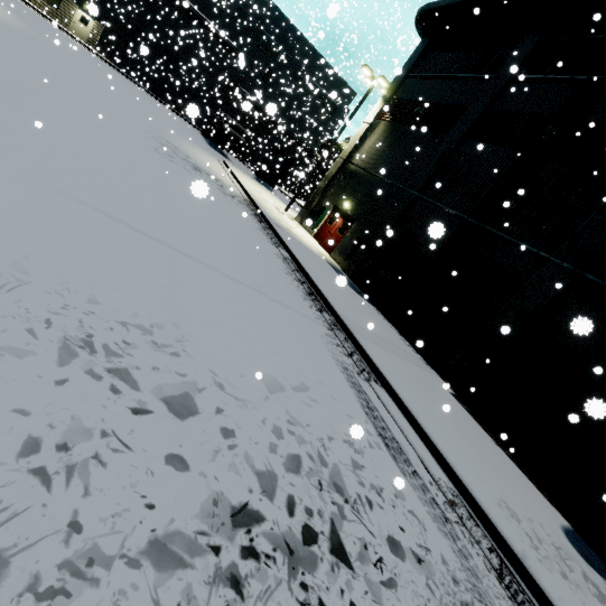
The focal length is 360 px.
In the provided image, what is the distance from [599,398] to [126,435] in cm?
1043

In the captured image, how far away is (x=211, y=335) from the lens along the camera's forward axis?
5.10 metres

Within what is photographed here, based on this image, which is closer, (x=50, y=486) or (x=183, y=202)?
(x=50, y=486)

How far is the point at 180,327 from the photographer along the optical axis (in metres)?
4.76

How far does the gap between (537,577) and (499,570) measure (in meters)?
0.51

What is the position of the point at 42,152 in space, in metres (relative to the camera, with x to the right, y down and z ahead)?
(-4.79, -2.75, 6.71)

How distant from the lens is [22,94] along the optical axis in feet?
29.6

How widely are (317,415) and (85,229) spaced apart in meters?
4.35

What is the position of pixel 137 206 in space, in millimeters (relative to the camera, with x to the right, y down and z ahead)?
(-3451, -2007, 7569)

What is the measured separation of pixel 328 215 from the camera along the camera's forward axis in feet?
72.0

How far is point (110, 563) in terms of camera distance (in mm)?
2146

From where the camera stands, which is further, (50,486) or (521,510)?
(521,510)

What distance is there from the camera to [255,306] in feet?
23.5

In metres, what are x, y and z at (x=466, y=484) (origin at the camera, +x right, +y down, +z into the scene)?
(2.66, 2.95, 5.74)

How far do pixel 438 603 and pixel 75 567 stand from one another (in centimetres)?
341

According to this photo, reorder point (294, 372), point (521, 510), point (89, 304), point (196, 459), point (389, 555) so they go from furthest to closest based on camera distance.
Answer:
point (521, 510)
point (294, 372)
point (89, 304)
point (389, 555)
point (196, 459)

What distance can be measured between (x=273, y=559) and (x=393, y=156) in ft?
64.7

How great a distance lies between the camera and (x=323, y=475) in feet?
13.4

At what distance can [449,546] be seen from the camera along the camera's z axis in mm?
4502

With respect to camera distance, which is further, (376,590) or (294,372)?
(294,372)

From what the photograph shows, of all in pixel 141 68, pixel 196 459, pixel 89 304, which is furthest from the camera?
pixel 141 68

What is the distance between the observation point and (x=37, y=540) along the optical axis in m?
2.02

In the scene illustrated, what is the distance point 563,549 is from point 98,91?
23.0 m
